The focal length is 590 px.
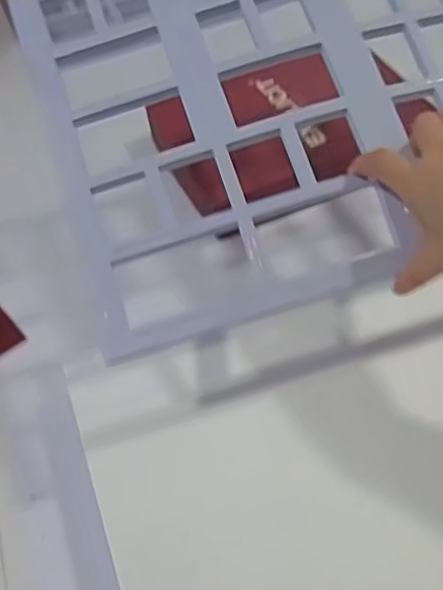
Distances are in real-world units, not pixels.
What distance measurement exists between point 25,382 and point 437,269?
1.395 feet

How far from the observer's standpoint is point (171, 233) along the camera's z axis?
71.3 cm

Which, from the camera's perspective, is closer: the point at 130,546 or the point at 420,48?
the point at 130,546

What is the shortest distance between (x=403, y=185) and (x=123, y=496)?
310 millimetres

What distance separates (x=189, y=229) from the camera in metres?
0.71

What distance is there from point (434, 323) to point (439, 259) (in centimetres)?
15.3

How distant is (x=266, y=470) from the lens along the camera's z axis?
0.43 meters

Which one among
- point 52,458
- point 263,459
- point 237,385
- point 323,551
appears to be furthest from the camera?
point 52,458

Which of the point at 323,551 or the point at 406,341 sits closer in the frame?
the point at 323,551

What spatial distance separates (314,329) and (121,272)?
255 millimetres

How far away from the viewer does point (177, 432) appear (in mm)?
477

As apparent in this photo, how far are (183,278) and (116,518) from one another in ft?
1.02

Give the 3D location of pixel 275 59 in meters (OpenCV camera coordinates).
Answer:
(0.046, -0.192, 0.516)

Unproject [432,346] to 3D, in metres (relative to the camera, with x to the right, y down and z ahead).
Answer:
(0.186, 0.046, 0.503)

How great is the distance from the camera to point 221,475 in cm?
43.9

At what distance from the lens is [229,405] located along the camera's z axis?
48.5cm

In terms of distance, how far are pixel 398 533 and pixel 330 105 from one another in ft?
1.10

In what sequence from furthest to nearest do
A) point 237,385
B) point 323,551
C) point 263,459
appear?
point 237,385 → point 263,459 → point 323,551

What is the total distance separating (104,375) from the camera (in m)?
0.54

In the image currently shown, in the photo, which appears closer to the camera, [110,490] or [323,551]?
[323,551]

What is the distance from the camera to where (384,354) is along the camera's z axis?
0.51 meters

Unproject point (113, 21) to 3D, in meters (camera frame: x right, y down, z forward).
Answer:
(-0.090, -0.229, 0.544)

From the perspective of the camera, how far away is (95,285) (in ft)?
2.24
